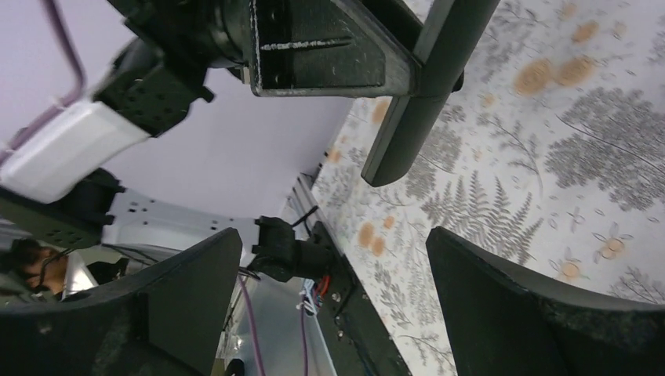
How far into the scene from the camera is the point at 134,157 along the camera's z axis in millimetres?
717

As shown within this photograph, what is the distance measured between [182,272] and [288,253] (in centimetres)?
43.6

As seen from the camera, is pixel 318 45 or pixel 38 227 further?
pixel 38 227

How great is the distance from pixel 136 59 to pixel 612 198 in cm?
37.8

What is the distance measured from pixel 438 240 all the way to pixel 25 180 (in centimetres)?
40.8

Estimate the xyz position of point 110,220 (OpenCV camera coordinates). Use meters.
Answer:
(-0.279, 0.036, 0.418)

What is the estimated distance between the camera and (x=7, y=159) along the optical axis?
33.4 cm

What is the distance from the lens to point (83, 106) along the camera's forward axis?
0.282m

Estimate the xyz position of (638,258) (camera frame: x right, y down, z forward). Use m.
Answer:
(0.211, 0.047, 0.234)

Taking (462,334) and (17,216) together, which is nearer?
(462,334)

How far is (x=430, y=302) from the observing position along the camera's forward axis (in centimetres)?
38.2

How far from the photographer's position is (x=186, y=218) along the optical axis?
0.477 m

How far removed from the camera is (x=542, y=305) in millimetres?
67

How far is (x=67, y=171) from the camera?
333 mm

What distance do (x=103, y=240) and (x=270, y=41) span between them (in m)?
0.384

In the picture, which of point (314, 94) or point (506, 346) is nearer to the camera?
point (506, 346)

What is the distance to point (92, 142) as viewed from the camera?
0.998ft

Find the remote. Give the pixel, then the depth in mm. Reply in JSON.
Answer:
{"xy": [423, 94], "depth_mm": 145}
